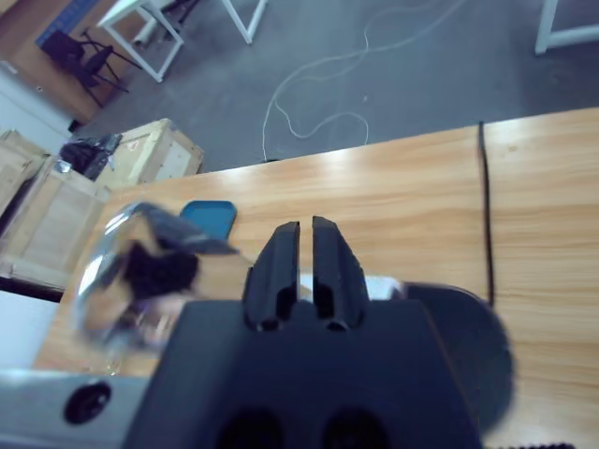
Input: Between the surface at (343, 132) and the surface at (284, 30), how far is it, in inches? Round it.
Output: 61 in
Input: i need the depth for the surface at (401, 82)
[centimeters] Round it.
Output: 160 cm
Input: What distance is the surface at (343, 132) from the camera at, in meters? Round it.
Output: 1.63 m
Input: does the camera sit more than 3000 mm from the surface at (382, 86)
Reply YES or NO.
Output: NO
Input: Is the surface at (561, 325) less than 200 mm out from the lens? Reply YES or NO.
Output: NO
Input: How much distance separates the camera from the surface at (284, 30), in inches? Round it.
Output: 98 in
